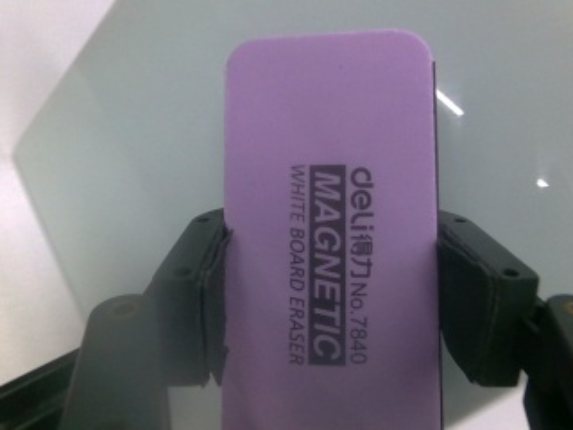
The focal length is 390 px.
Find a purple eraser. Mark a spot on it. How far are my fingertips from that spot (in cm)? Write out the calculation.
Where the fingertips would meet: at (322, 237), depth ≈ 11.2 cm
Purple eraser: at (332, 325), depth ≈ 8.6 cm
Ahead = object depth − fingertip depth = 8.6 − 11.2 = -2.6 cm
Right of the fingertips ≈ 0.0 cm
Down from the fingertips ≈ 1.8 cm
Distance = √(ahead² + right² + down²) = √((-2.6)² + 0.0² + 1.8²) = 3.2 cm
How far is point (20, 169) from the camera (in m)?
0.207
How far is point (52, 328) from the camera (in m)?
0.168
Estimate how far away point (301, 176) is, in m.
0.089
